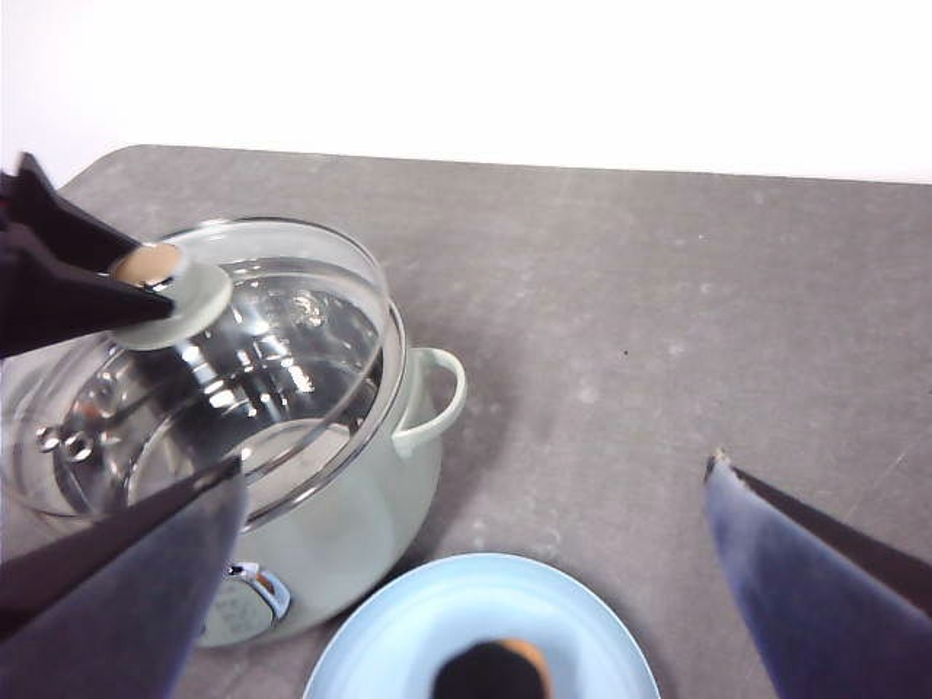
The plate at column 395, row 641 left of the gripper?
yep
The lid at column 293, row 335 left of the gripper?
yep
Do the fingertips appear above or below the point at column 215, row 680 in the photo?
above
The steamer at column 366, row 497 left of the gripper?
yep
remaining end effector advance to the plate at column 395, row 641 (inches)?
7.7
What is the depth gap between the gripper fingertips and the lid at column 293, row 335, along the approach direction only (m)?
0.347
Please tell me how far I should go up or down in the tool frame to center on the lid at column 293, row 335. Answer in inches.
3.8 down
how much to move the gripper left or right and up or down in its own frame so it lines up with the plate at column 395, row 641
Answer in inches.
2.0 left; 9.5 down
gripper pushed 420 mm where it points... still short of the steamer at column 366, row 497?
nope
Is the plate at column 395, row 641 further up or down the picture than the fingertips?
down
